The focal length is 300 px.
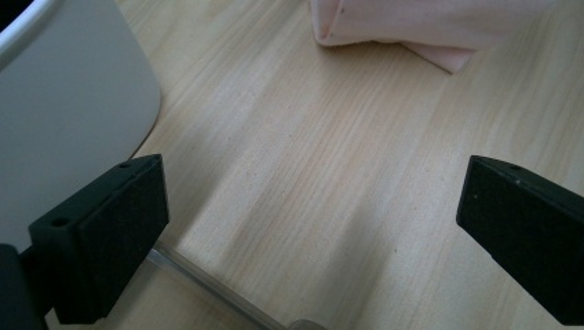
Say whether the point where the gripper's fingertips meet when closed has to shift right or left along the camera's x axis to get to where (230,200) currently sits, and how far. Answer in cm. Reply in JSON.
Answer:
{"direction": "left", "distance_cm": 3.8}

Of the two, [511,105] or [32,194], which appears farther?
[511,105]

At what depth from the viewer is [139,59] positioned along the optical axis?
123 millimetres

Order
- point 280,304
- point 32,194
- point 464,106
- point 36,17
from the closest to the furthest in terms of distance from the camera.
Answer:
point 36,17, point 32,194, point 280,304, point 464,106

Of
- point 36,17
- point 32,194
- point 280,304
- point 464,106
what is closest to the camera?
point 36,17

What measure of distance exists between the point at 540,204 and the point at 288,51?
0.13m

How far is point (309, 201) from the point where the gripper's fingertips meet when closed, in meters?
0.03

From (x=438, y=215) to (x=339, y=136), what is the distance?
5.8 centimetres

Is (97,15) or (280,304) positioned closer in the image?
(97,15)

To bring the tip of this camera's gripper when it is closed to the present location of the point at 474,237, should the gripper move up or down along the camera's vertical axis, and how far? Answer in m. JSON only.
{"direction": "down", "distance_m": 0.017}

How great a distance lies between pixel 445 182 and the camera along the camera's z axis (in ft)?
0.46

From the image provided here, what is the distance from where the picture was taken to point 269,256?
128mm

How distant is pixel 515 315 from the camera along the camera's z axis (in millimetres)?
122

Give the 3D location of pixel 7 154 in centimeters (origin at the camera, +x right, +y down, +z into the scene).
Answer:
(-8.0, -0.3, 8.4)

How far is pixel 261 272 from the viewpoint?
0.13m

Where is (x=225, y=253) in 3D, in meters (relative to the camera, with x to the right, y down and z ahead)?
(-0.029, 0.038, 0.128)

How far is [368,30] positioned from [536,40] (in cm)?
10.4

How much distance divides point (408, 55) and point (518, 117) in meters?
0.06

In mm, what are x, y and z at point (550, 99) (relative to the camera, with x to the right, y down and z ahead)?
(136, -35, 156)

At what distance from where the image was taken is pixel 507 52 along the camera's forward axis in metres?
0.17

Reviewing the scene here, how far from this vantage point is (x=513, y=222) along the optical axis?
6.9 cm

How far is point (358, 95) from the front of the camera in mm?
155

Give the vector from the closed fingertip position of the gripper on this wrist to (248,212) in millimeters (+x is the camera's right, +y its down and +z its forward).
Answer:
(-29, 19, 23)

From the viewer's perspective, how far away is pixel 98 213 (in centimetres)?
5.9

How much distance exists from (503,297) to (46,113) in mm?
179

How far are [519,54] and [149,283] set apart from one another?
0.22 m

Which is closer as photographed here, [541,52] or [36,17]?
[36,17]
